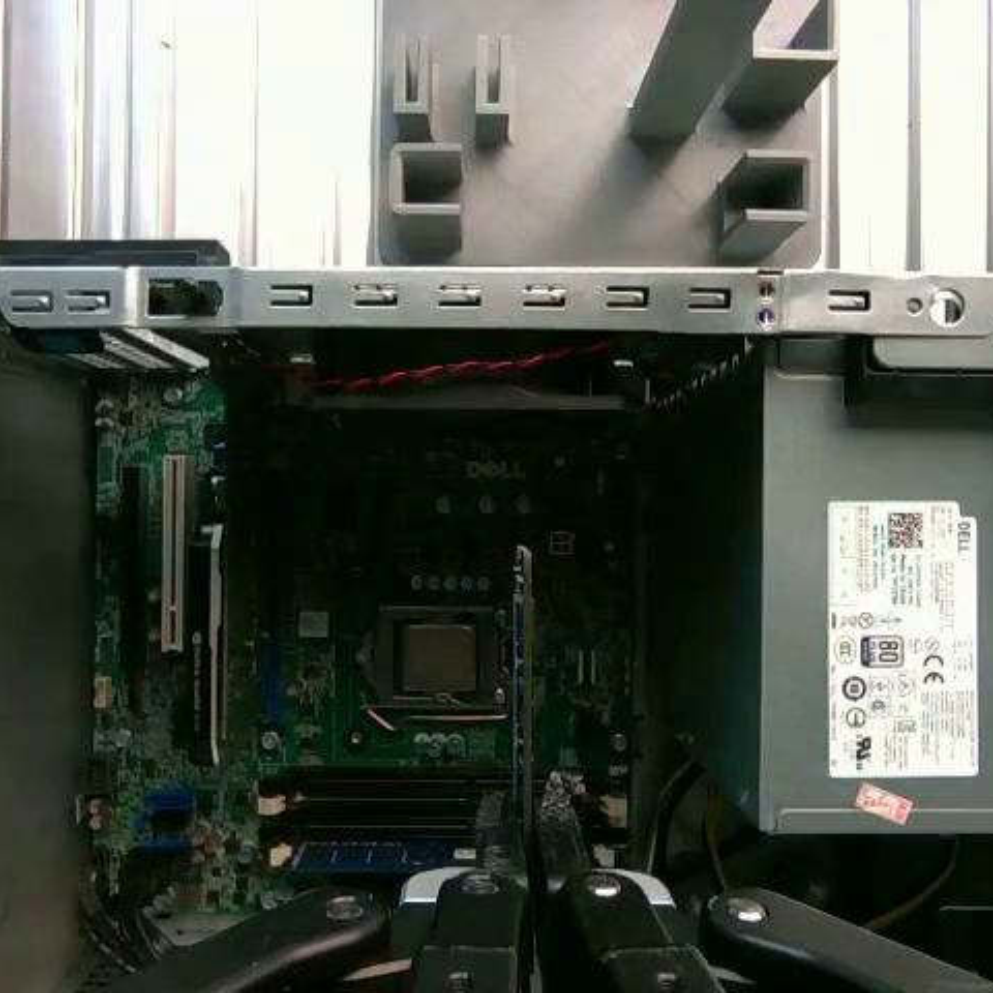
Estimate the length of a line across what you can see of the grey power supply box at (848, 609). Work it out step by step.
Physical span ≈ 11.9 cm
Endpoints: (848, 406), (848, 830)
Apparent span = 830 − 406 = 424 px
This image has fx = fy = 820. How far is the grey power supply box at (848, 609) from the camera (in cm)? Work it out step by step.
Depth = focal length × physical span / apparent span = 820 × 11.9 / 424 = 23.0 cm
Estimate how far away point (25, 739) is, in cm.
31.7
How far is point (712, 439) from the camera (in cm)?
28.1
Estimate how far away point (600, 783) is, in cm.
36.7
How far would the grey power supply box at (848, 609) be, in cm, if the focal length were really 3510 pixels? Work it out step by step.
Depth = focal length × physical span / apparent span = 3510 × 11.9 / 424 = 98.5 cm
